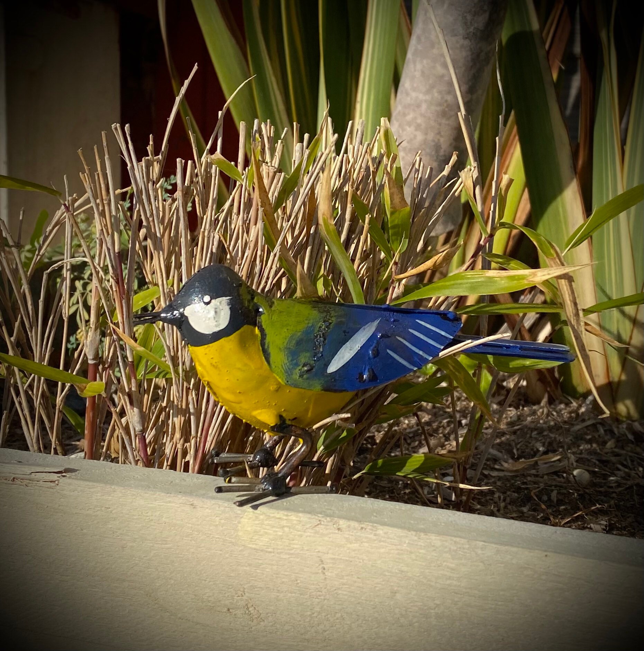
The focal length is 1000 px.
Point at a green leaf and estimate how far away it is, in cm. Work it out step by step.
Pixel: (618, 231)
Opposite edges: (605, 3), (625, 416)
Apparent size = √((625 - 605)² + (416 - 3)²) = 413 px
Real size ≈ 30.4 cm
Depth = focal length × real size / apparent size = 1000 × 30.4 / 413 = 73.6 cm
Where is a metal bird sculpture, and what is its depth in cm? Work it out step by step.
Pixel: (304, 355)
Opposite edges: (138, 323), (571, 355)
Apparent size = √((571 - 138)² + (355 - 323)²) = 434 px
Real size ≈ 18.7 cm
Depth = focal length × real size / apparent size = 1000 × 18.7 / 434 = 43.1 cm
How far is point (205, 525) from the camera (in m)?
0.451
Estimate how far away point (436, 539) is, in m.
0.420
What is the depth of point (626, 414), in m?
0.747
